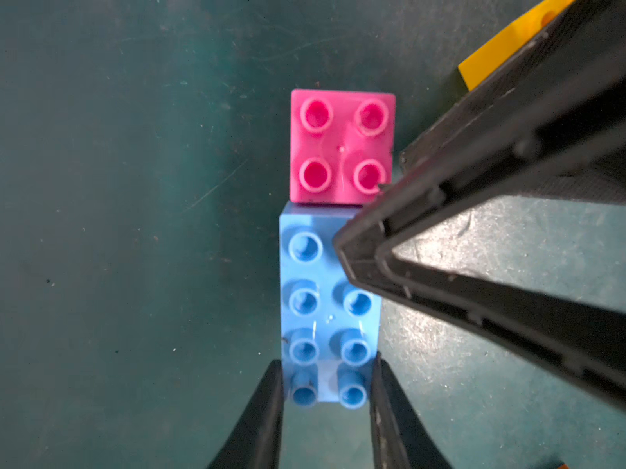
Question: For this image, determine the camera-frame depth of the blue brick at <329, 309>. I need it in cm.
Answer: Approximately 8.6 cm.

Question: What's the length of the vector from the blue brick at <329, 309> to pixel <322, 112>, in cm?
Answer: Approximately 5.8 cm.

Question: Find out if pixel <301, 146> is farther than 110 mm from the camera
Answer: No.

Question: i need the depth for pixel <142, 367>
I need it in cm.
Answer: Approximately 15.2 cm.

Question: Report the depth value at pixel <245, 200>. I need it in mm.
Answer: Approximately 135 mm.

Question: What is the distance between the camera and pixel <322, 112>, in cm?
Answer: Approximately 8.1 cm.

